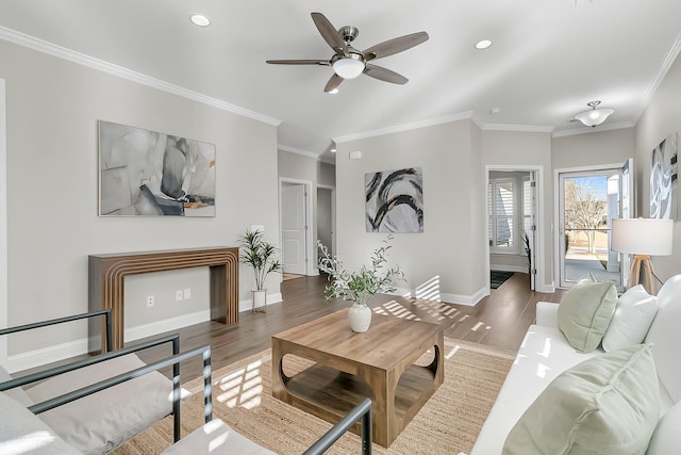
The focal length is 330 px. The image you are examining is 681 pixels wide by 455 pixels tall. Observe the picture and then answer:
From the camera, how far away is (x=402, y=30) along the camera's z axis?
273cm

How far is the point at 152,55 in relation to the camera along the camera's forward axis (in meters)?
3.06

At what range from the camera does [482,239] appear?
5133 mm

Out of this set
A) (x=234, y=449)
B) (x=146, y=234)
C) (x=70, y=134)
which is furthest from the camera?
(x=146, y=234)

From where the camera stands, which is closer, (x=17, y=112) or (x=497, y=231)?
(x=17, y=112)

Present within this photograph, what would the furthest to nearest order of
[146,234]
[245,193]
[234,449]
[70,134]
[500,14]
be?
[245,193]
[146,234]
[70,134]
[500,14]
[234,449]

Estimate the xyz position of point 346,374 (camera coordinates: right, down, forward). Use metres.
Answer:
(0.04, 1.04, 2.38)

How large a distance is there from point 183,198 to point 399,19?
2838mm

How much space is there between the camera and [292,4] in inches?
95.3

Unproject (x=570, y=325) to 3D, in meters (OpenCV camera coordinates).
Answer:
(1.38, 0.59, 2.00)

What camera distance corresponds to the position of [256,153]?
4.65 m

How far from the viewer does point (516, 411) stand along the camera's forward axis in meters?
1.32

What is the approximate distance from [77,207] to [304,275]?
4814 mm

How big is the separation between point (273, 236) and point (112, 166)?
2164 millimetres

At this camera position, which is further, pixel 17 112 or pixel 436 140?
pixel 436 140

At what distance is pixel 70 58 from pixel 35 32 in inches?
11.9

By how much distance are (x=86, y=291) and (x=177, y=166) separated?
1508mm

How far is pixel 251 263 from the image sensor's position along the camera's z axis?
4449mm

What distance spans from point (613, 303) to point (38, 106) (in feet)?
14.5

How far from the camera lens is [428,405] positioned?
2.09m

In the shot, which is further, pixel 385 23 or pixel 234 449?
pixel 385 23

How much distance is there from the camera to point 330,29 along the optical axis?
228cm

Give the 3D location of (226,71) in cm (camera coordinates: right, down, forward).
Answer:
(-117, -158, 341)
